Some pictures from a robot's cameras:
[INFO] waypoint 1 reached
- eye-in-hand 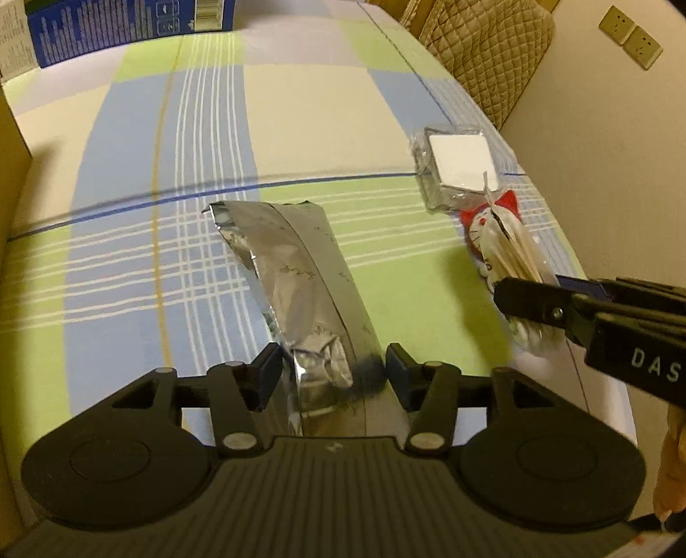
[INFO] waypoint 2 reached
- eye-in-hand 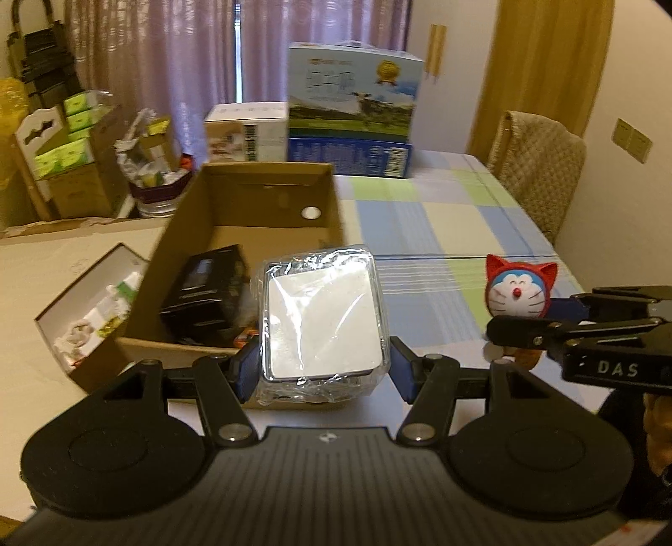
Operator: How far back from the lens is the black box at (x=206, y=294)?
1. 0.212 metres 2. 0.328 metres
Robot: 2.
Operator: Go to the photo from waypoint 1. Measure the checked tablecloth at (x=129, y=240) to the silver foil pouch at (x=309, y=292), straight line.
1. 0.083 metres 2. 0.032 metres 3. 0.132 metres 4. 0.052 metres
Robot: 3.
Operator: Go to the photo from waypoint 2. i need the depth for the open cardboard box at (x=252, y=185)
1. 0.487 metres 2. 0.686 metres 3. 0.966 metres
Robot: 1.
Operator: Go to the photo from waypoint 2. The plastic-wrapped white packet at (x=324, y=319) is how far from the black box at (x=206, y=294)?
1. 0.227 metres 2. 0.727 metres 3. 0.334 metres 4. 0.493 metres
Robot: 1.
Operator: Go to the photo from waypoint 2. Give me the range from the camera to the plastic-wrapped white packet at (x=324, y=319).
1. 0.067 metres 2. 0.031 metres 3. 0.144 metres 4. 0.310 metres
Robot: 3.
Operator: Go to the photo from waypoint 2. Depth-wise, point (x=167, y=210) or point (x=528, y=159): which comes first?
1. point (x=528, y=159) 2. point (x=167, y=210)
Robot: 1.
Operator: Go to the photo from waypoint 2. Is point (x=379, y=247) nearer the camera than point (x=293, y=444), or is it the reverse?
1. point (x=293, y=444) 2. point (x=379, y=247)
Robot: 1.
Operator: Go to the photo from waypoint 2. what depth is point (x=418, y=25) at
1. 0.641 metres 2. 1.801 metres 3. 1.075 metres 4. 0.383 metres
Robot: 3.
